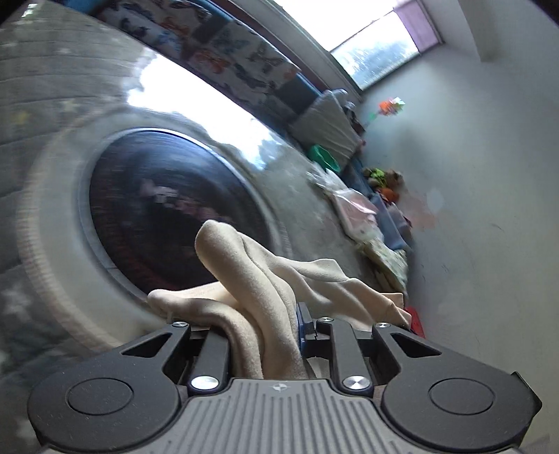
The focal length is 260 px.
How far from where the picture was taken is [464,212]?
1.507m

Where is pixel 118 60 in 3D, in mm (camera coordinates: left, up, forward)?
(252, 285, 265)

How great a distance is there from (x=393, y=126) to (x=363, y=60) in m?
0.926

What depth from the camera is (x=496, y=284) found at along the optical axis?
47.70 inches

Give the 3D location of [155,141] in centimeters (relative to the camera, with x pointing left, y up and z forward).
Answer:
(14.7, 12.0, 26.1)

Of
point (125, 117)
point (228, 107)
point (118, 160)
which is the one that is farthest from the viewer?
point (228, 107)

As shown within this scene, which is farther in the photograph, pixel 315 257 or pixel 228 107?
pixel 228 107

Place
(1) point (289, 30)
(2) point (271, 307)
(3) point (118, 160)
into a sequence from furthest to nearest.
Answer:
(1) point (289, 30)
(3) point (118, 160)
(2) point (271, 307)

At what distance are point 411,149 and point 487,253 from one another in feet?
3.723

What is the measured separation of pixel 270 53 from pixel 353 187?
3.953 feet

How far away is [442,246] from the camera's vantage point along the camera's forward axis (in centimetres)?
157.5

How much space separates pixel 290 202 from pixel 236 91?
1.413 meters

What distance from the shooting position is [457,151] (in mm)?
1643

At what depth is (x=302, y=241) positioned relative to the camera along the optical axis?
40.1 cm

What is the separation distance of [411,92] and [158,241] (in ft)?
9.459

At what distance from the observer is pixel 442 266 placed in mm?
1529

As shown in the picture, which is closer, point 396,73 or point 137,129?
point 137,129

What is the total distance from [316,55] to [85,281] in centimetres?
275.2

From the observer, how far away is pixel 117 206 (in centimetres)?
19.1

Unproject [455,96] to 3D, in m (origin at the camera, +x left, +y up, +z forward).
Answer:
(-1.631, 1.386, 1.727)

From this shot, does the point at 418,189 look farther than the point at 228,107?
Yes

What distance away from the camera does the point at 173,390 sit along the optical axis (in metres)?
0.052

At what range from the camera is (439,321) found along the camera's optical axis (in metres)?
1.423
